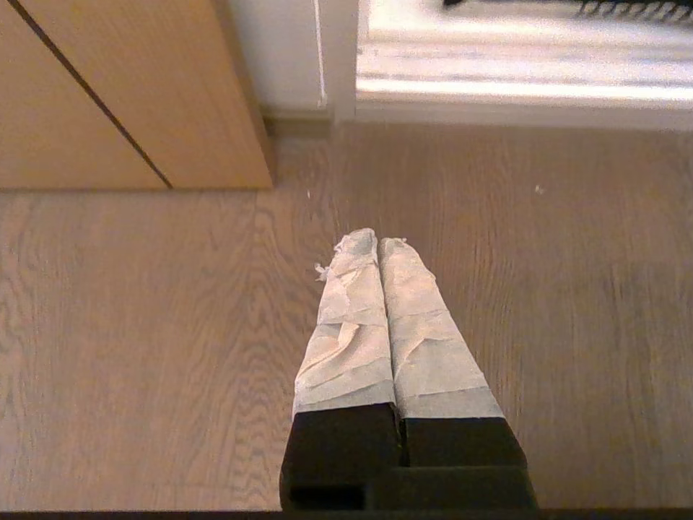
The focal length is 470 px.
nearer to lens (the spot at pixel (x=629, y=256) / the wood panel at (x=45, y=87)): the wood panel at (x=45, y=87)
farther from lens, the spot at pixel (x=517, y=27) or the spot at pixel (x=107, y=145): the spot at pixel (x=517, y=27)
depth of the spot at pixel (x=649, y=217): 72.2 centimeters
